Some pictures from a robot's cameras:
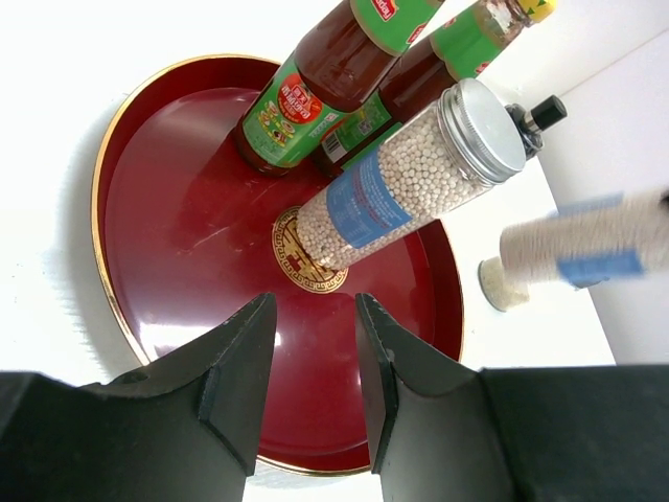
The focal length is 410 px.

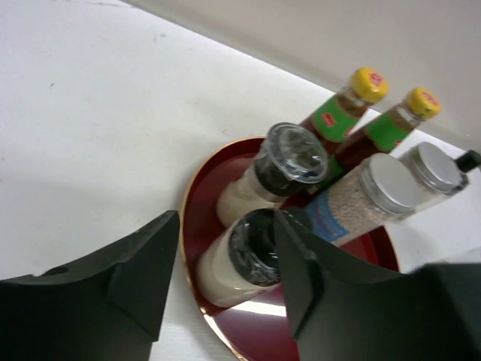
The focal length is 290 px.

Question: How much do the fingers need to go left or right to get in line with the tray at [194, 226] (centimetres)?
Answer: Left by 4.0 centimeters

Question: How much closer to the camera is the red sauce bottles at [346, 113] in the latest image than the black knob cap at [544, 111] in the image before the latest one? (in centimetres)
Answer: 11.6 centimeters

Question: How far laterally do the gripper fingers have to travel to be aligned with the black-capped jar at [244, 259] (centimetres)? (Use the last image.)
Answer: Right by 1.2 centimeters

